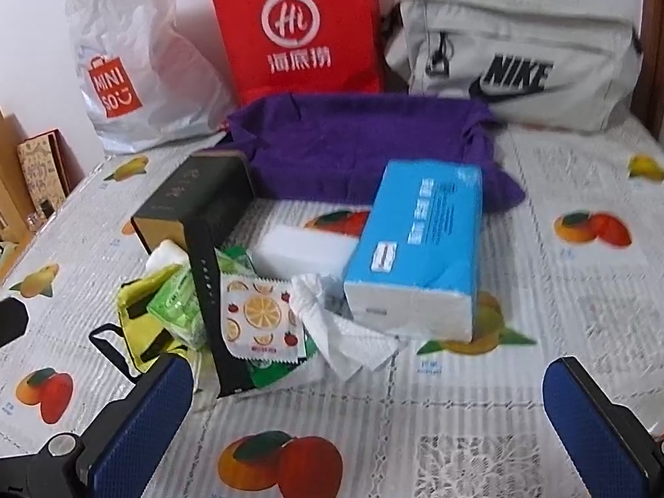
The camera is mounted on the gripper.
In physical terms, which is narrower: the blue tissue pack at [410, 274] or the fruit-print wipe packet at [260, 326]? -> The fruit-print wipe packet.
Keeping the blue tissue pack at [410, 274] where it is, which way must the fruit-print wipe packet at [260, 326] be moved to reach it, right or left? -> Right.
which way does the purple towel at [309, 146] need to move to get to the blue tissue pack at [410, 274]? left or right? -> Right.
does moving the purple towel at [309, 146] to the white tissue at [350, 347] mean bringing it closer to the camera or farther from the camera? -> Closer.
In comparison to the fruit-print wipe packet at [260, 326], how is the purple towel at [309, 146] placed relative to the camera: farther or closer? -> Farther.
